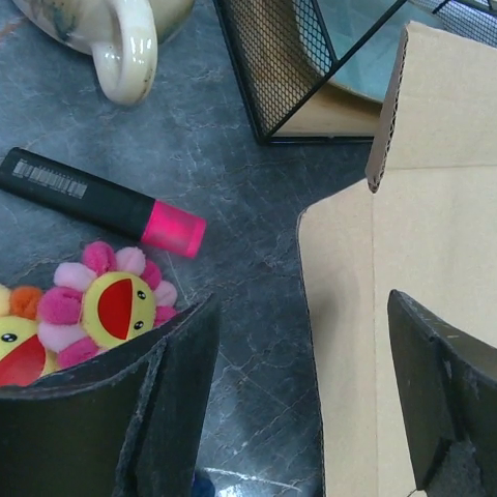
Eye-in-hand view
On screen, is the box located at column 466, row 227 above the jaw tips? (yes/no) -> Yes.
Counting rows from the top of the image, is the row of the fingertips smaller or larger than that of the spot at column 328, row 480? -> Smaller.
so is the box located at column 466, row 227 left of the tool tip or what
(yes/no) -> No.
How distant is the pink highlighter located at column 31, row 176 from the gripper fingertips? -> 159 mm.
